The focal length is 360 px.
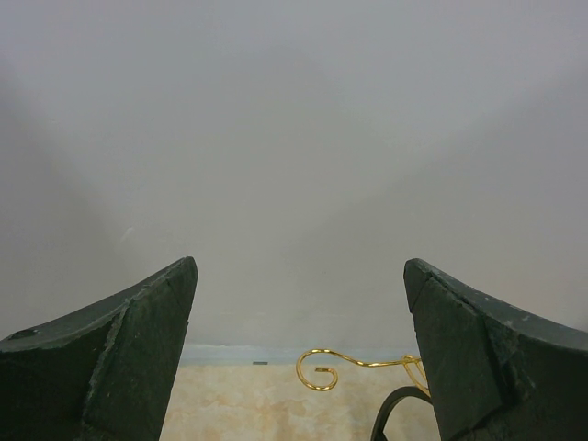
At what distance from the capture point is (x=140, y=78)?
384 mm

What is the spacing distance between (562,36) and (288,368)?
0.617 m

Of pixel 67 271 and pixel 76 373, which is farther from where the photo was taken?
pixel 67 271

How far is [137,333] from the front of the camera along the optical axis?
0.097m

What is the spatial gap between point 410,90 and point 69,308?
1.925 feet

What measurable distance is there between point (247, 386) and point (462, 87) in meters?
0.547

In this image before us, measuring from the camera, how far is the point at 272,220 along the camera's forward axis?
512 mm

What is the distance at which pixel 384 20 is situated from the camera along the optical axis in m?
0.379

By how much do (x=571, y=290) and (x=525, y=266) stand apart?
139mm

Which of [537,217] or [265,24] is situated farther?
[537,217]

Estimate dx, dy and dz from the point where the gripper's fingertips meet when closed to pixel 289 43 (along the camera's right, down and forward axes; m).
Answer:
(-0.010, -0.209, 0.233)

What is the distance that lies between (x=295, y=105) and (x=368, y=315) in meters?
0.404

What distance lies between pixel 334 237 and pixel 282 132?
7.22 inches

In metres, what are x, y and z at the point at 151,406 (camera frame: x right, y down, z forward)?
(-0.044, 0.055, 0.106)

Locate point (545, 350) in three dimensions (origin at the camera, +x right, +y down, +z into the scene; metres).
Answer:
(0.044, 0.023, 0.063)

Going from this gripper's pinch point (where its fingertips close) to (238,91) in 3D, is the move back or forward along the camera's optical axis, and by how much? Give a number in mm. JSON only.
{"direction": "forward", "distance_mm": 256}

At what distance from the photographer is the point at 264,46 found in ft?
1.250

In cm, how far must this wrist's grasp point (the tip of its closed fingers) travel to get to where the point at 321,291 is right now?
46.6

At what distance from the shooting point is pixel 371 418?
0.582 meters

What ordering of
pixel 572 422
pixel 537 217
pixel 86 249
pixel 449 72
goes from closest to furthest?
pixel 572 422 → pixel 449 72 → pixel 86 249 → pixel 537 217

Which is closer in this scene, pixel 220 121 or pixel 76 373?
pixel 76 373

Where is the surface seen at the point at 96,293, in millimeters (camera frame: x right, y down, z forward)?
(-310, 111, 546)

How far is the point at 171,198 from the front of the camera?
47.3cm

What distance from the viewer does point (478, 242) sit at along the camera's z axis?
0.575 meters

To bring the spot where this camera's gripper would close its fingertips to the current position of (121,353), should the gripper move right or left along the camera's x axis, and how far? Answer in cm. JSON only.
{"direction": "left", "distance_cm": 4.5}

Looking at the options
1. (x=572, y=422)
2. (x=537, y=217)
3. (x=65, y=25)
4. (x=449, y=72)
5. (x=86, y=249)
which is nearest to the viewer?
(x=572, y=422)

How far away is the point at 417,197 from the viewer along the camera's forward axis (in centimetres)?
51.5
